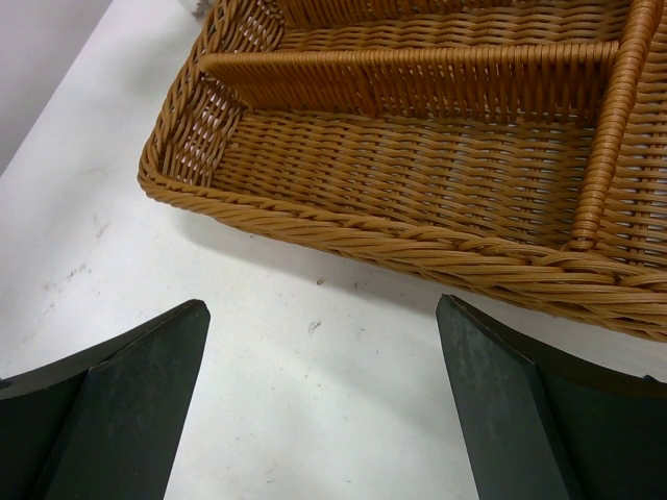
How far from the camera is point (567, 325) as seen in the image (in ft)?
0.604

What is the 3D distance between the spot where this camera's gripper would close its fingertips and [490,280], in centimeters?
6.4

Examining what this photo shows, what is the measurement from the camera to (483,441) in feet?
0.341

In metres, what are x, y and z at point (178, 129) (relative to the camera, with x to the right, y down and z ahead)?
(-0.109, -0.086, 0.284)

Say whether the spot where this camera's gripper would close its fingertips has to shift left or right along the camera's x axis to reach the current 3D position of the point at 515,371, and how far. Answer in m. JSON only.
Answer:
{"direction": "right", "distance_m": 0.042}

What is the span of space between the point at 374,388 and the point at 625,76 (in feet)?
0.572

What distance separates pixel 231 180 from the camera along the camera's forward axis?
305 mm

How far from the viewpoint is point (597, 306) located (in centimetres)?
13.4

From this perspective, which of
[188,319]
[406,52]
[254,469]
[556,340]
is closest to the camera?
[188,319]

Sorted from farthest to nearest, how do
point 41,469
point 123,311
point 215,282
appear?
point 123,311 → point 215,282 → point 41,469

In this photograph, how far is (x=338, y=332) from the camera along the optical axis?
0.235 m

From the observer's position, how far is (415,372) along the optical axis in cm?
20.8

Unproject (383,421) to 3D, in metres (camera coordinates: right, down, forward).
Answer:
(0.024, 0.085, 0.207)

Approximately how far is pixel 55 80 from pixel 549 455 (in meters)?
0.731

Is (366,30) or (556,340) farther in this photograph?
(366,30)

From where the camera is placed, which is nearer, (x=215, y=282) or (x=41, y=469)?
(x=41, y=469)

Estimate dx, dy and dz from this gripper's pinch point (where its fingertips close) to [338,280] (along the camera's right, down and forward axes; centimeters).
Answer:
(0.7, -0.3, 9.8)

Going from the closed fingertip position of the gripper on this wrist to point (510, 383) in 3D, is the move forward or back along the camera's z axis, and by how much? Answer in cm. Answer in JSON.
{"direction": "back", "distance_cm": 6.3}

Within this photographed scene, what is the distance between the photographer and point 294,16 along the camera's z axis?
0.326 meters

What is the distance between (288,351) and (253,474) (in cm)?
7.0

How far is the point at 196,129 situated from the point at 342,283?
15.8 centimetres

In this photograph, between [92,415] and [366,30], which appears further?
[366,30]

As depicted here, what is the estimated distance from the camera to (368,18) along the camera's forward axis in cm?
29.9

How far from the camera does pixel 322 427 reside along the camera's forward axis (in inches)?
8.66

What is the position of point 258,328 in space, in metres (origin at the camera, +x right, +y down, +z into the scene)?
(-0.049, 0.048, 0.262)

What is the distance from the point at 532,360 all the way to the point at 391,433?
0.137 m

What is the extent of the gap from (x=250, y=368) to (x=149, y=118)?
0.296 m
